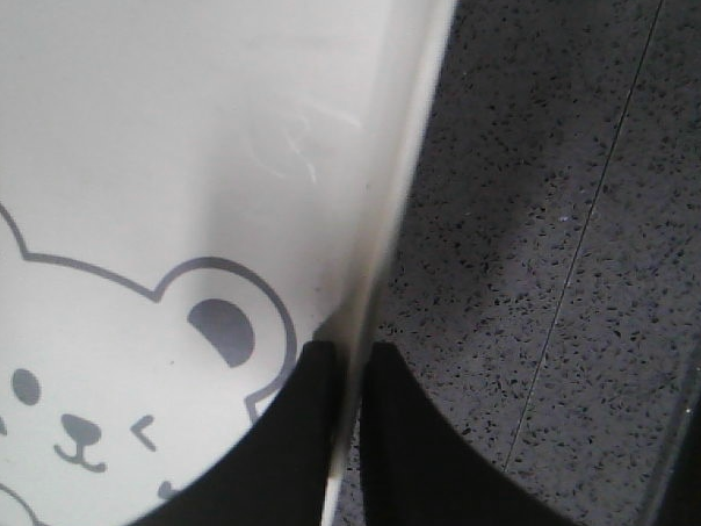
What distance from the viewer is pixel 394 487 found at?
6.9 cm

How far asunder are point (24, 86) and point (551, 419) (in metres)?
0.223

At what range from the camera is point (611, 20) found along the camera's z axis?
0.239 meters

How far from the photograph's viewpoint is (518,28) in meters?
0.242

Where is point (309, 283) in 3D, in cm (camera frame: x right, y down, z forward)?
(-0.9, 0.5, 13.0)

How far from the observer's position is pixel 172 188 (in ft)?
0.429

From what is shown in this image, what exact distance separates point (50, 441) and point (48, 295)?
0.041 metres

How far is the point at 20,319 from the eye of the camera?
148 millimetres

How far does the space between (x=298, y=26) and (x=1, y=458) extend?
0.142 meters

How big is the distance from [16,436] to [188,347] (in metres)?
0.061

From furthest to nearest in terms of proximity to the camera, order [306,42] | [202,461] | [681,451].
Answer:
[681,451] → [202,461] → [306,42]

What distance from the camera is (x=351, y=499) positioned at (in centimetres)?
25.9

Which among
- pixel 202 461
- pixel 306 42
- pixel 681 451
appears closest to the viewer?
pixel 306 42

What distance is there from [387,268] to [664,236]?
16.7cm

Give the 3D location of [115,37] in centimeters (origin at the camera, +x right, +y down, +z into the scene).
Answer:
(-4.7, -4.5, 11.3)

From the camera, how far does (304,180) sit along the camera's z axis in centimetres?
11.8

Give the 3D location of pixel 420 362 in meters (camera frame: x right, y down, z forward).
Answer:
(0.031, 0.044, 0.253)

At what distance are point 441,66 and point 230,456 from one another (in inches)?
8.29

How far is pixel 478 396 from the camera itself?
0.820 feet

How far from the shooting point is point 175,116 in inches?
4.71

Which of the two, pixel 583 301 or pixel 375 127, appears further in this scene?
pixel 583 301

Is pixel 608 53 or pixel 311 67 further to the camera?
pixel 608 53
